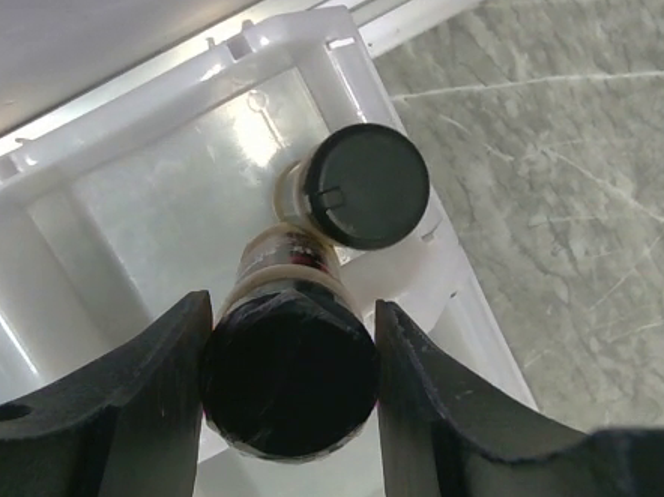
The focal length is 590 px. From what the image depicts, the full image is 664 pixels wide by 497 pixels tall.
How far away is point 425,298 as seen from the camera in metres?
0.233

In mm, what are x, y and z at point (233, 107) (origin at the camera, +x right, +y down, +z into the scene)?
(-47, -67, 279)

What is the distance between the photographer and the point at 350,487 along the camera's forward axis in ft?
1.044

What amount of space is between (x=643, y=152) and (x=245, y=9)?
9.00 inches

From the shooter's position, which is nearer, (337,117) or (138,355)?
(138,355)

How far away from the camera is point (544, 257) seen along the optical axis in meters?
0.323

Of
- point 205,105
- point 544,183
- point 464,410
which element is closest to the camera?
point 464,410

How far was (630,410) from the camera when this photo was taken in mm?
347

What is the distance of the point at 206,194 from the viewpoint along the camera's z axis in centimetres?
28.3

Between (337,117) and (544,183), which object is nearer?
(337,117)

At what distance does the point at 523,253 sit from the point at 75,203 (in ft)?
0.754

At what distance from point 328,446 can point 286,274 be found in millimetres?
46

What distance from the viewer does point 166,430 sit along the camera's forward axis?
0.099 metres

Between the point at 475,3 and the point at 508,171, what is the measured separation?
88 millimetres

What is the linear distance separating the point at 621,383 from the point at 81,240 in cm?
30.6

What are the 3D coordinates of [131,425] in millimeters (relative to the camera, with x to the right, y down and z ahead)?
(-28, 25, 81)

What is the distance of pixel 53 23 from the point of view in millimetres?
186

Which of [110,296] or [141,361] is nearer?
[141,361]

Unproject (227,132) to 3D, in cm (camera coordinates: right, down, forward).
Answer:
(-5.0, -5.6, 28.1)

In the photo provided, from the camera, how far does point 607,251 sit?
33.0 centimetres

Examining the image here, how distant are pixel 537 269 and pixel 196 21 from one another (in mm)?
218

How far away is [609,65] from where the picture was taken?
31.4cm

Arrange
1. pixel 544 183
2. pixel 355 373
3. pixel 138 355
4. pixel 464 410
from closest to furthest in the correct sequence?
1. pixel 464 410
2. pixel 138 355
3. pixel 355 373
4. pixel 544 183
